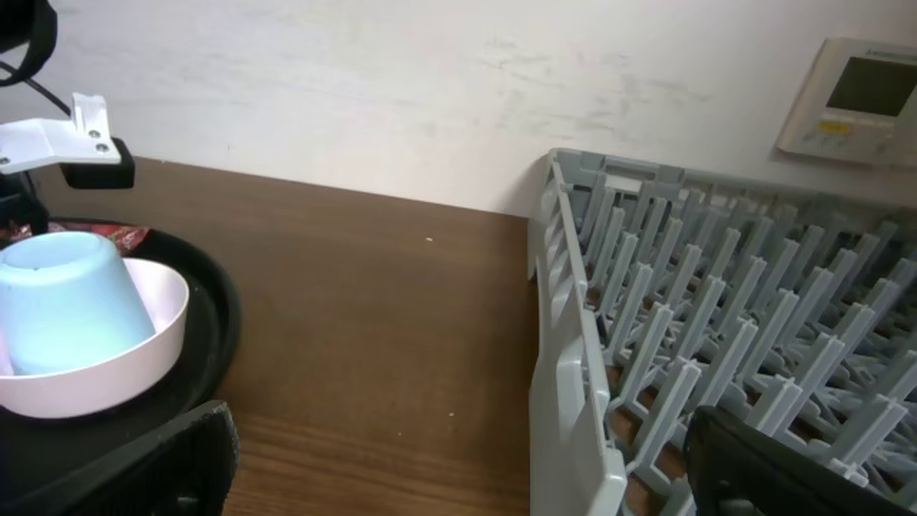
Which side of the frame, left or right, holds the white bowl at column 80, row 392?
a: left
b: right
a: left
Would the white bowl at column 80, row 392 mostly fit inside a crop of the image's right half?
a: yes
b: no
b: no
